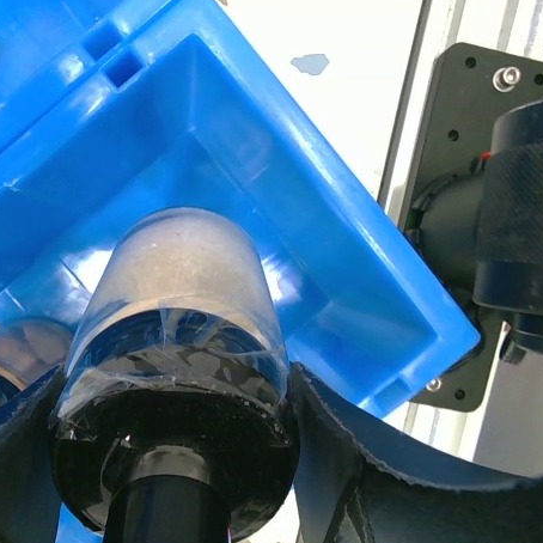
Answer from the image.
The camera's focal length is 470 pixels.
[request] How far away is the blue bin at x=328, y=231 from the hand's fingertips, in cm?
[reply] 7.8 centimetres
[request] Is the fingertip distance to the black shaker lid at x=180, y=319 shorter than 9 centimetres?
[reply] Yes
